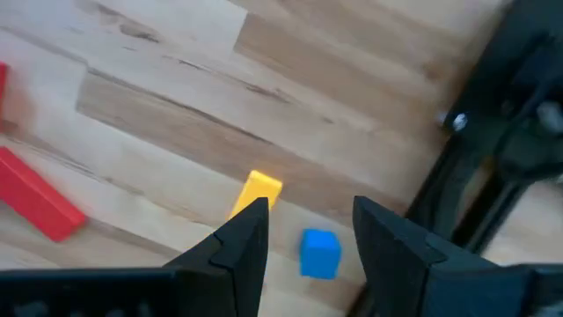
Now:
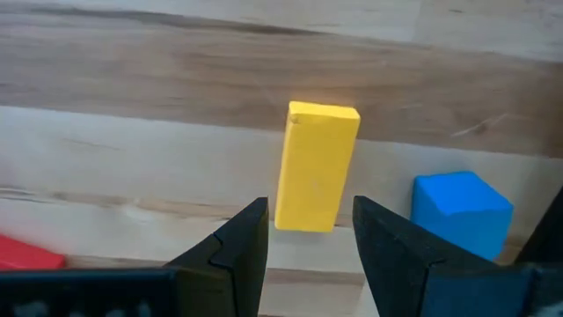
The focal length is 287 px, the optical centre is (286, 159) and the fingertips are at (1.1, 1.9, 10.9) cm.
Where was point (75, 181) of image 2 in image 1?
[122, 174]
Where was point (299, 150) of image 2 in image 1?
[248, 195]
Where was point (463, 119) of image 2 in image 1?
[332, 204]
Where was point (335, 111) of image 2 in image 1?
[271, 181]
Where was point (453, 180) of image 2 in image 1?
[322, 234]
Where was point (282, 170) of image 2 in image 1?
[237, 201]
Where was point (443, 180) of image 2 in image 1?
[318, 233]
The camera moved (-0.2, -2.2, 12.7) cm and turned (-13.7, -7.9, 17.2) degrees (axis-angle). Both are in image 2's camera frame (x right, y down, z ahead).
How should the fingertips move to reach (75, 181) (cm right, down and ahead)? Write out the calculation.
In image 1: (122, 174)
Lens distortion: small
Corrected for the turn = (122, 174) rotated by (13.7, 7.9, -17.2) degrees = (172, 146)
Disparity in x = 172 - 75 = 97 px
Pixels from centre = 172 - 286 = -114 px
Depth = (focal length * move right - pixels from centre * move ahead) / disparity = (287 * (-0.2) - (-114) * 12.7) / 97 = (-57.4 - (-1447.8)) / 97 = 1390.4 / 97 = 14.3 cm
Right of the camera: about -10.7 cm
Down from the camera: about 1.1 cm
Offset = (right, down, depth) - fingertips = (-10.7, 1.1, 14.3) - (1.1, 1.9, 10.9) = (-11.8, -0.8, 3.4) cm
If I closed now, would that point be between the fingertips? no
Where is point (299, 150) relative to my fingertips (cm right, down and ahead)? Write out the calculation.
In image 1: (248, 195)
Lens distortion: small, but the point shifts too little to triangulate reliably
Depth by eye: about 12.1 cm
Right of the camera = (x - centre x) * depth / focal length = (299 - 286) * 12.1 / 287 = 0.5 cm
Down from the camera = (y - centre y) * depth / focal length = (150 - 159) * 12.1 / 287 = -0.4 cm
Offset = (right, down, depth) - fingertips = (0.5, -0.4, 12.1) - (1.1, 1.9, 10.9) = (-0.6, -2.3, 1.2) cm
If I closed now, would that point be between the fingertips? no
